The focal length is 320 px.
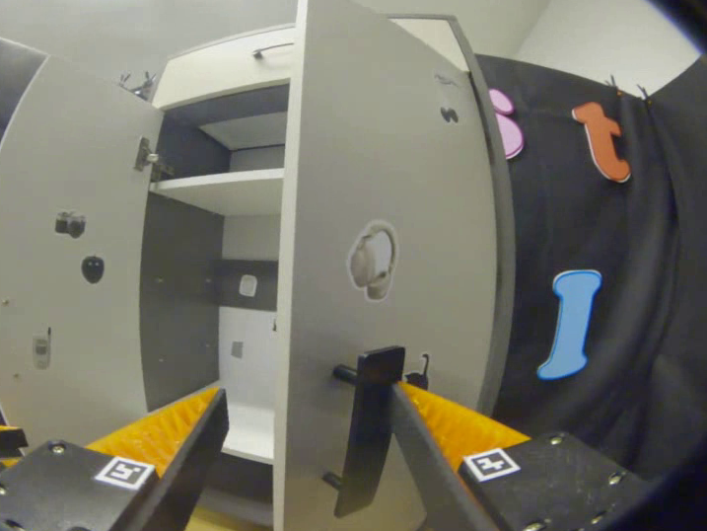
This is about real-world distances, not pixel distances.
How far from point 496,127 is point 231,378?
0.754 metres

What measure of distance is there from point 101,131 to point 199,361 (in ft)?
1.726

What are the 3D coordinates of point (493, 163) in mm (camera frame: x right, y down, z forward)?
(169, -132, 329)

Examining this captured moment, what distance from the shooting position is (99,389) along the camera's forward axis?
0.297 m

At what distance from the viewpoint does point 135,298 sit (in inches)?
15.46

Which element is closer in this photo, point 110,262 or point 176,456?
point 176,456

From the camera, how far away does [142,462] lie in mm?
65

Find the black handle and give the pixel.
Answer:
(368,430)

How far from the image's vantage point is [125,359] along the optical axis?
1.180 ft

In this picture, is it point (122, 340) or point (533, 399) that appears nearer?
point (122, 340)

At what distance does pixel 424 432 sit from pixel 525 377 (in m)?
0.761

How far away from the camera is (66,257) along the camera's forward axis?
0.858 feet

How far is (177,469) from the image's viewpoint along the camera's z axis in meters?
0.068

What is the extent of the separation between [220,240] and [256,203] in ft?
0.554

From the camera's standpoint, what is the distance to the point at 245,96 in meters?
0.401

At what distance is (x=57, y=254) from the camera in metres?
0.247

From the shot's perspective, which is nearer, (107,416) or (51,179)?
(51,179)

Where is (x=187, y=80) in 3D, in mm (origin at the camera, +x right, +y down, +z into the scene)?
(-265, -358, 392)
